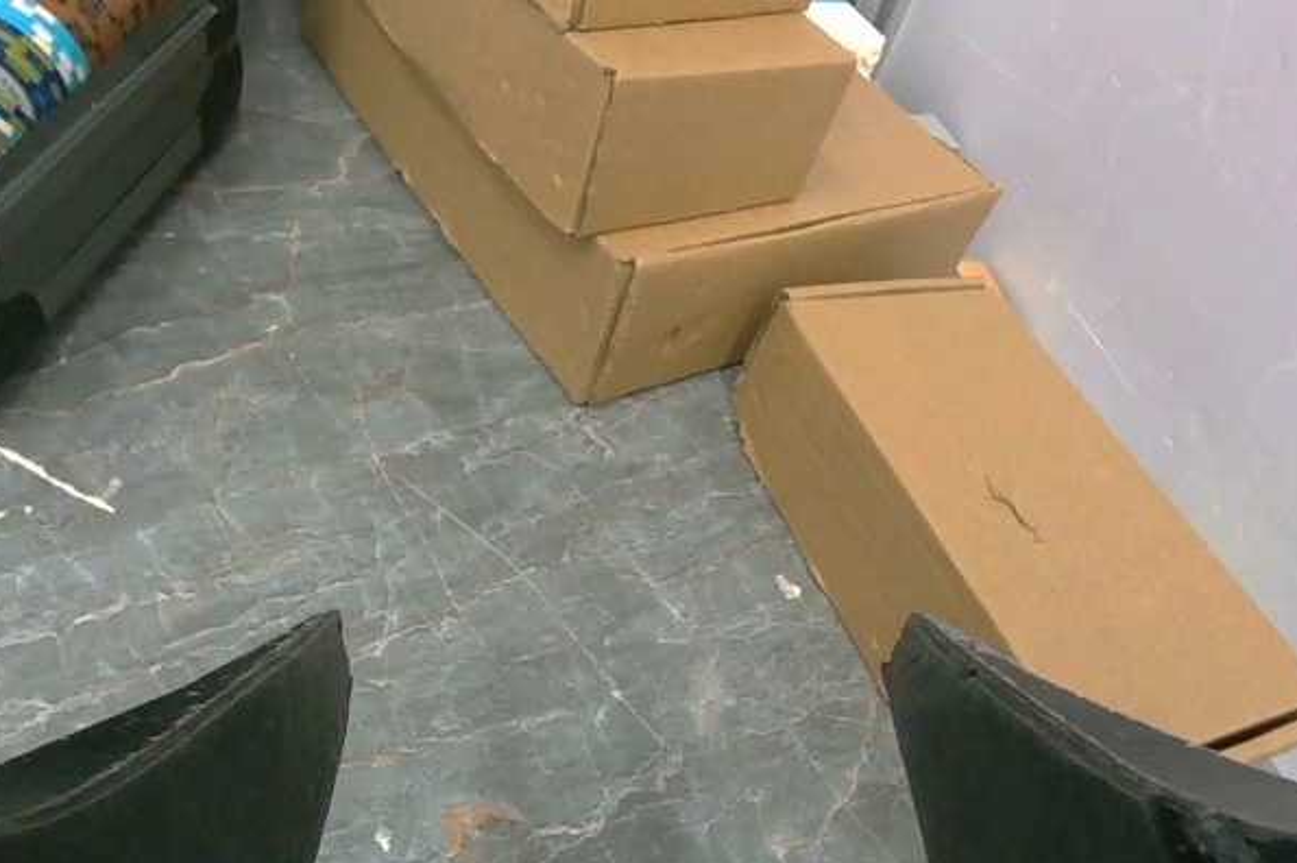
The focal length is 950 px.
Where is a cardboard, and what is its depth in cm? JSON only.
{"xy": [635, 306], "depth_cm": 29.6}
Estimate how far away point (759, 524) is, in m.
0.31
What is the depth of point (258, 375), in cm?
30.4
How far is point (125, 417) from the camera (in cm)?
28.1
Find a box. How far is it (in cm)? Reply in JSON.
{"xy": [975, 511], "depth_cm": 26.6}
